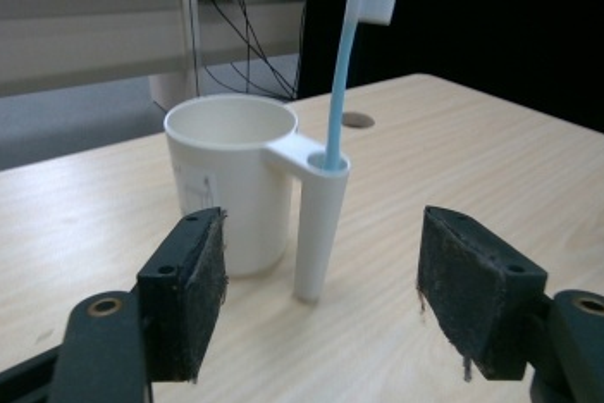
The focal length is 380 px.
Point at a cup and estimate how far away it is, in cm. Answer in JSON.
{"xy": [243, 152], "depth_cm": 18.7}
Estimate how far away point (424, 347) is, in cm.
21.2
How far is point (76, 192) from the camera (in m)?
0.312
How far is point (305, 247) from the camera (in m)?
0.203
